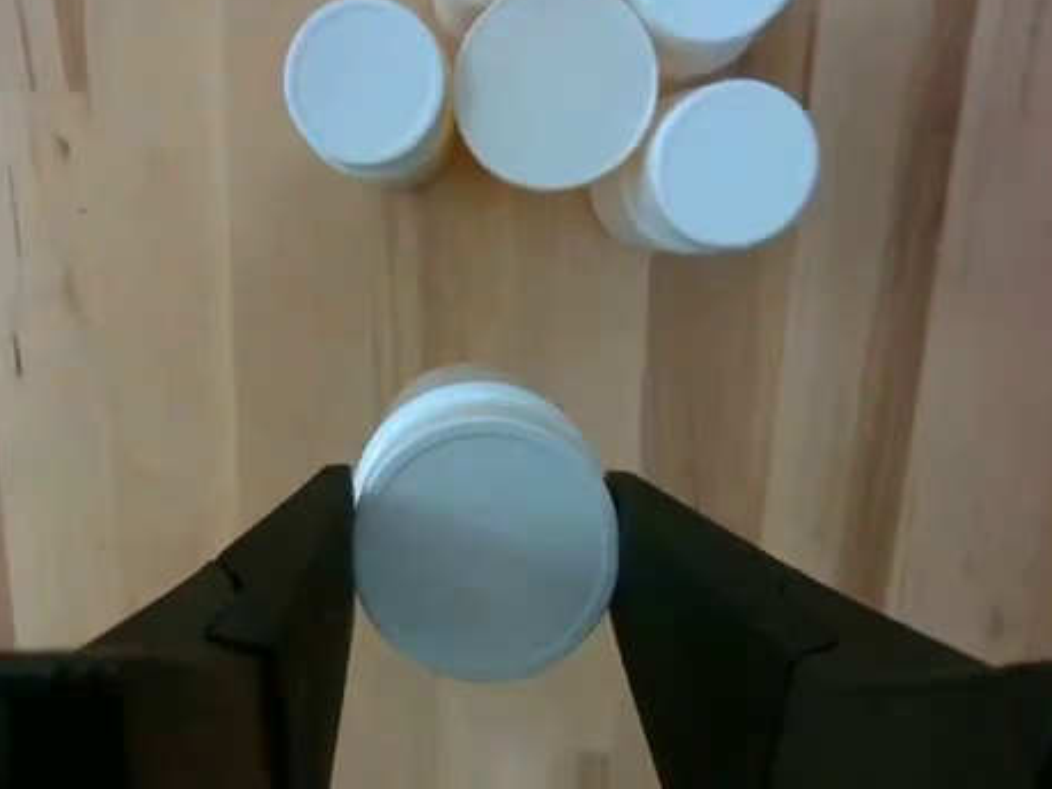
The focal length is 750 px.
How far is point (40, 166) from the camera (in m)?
0.240
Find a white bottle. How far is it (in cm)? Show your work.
Pixel: (709, 191)
Endpoints: (698, 90), (711, 250)
Span in the image = sqrt((711 - 698)^2 + (250 - 90)^2) = 161 px
True span: about 3.4 cm
Distance = focal length * true span / span in the image = 750 * 3.4 / 161 = 15.8 cm
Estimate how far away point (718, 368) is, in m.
0.238
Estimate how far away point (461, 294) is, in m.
0.239
